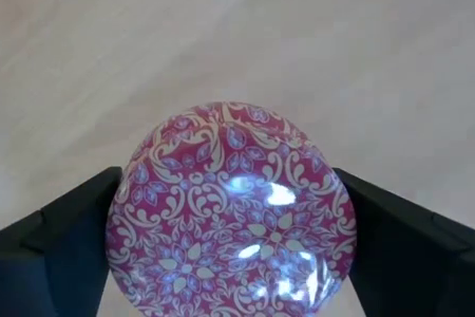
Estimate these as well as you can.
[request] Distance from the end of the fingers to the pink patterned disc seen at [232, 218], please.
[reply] About 0.031 meters.
